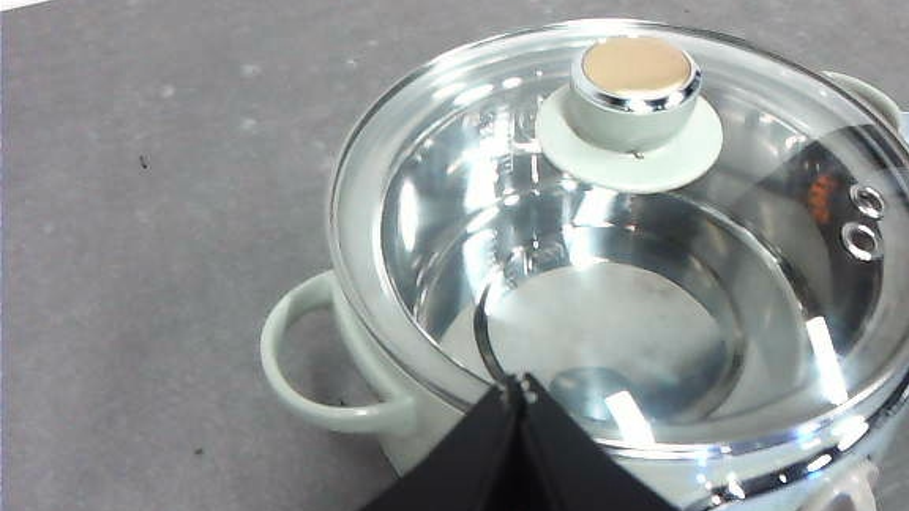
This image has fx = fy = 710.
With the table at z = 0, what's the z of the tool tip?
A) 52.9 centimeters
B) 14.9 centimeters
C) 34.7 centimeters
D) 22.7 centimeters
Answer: D
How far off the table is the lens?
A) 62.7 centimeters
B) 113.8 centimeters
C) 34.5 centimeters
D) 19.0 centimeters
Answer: C
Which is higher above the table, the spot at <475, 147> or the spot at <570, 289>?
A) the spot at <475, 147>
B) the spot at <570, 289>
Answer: A
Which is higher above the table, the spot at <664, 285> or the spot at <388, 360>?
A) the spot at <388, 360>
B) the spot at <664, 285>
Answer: A
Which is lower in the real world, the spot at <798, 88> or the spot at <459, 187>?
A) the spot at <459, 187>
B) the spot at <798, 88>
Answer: A
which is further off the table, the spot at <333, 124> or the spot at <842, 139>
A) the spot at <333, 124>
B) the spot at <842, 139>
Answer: B
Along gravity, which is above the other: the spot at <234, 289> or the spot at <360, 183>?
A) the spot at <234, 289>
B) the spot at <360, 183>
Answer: B
